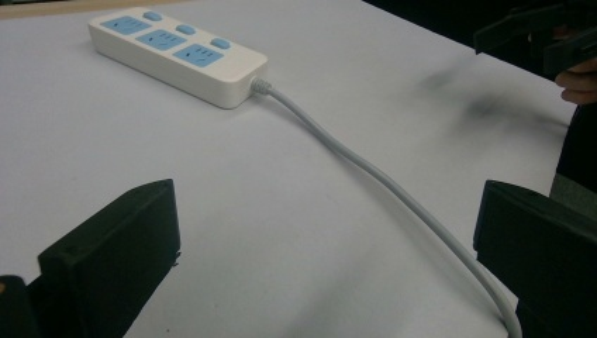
Question: Would you say the point at (356, 280) sits under 7 cm away from the camera?
Answer: No.

Question: Would you say the point at (173, 55) sits under 20 cm away from the camera?
Answer: No.

Question: Would you say the point at (582, 72) sits under 50 cm away from the camera?
Answer: Yes.

